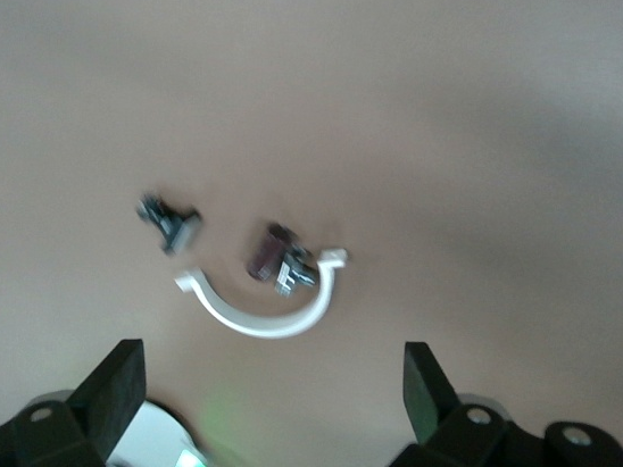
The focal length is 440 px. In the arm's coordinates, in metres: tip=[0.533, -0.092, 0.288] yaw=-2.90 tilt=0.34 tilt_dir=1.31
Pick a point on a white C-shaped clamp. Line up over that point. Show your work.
White C-shaped clamp: at (293, 324)
Going straight down, the gripper lands at: (340, 149)
Gap right in the picture ≈ -0.051 m
Gap up in the picture ≈ -0.212 m
Picture right, in the arm's axes = (cos(yaw), sin(yaw)) = (cos(-2.90), sin(-2.90)) = (-0.971, -0.239)
Picture up, in the arm's axes = (-sin(yaw), cos(yaw)) = (0.239, -0.971)
Move = gap right · picture right + gap up · picture up = -0.051 · (-0.971, -0.239) + (-0.212) · (0.239, -0.971) = (-0.001, 0.218) m
Target = tip + move = (0.533, -0.092) + (-0.001, 0.218) = (0.532, 0.126) m
Distance to move = √((-0.001)² + 0.218²) = 0.218 m
Lined up before the move (within 0.02 m)? 0.218 ≥ 0.02, so no
